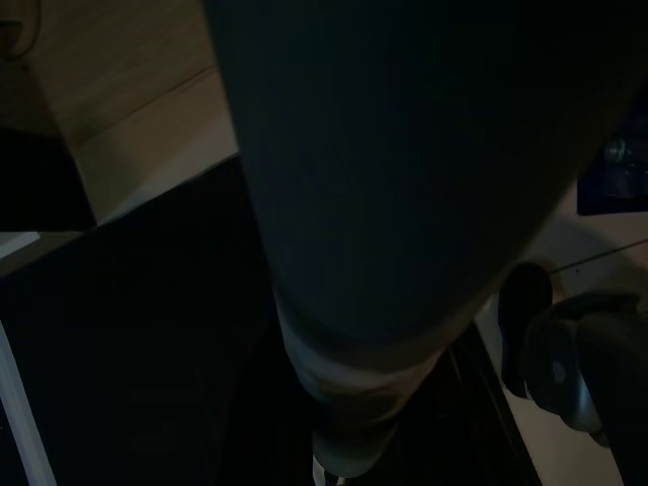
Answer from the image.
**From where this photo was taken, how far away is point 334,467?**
Roughly 0.090 metres

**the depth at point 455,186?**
Roughly 0.043 metres

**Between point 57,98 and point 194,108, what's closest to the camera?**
Point 194,108

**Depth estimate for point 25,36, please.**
Roughly 0.780 metres

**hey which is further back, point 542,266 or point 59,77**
Point 59,77

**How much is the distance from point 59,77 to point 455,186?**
Roughly 0.955 metres

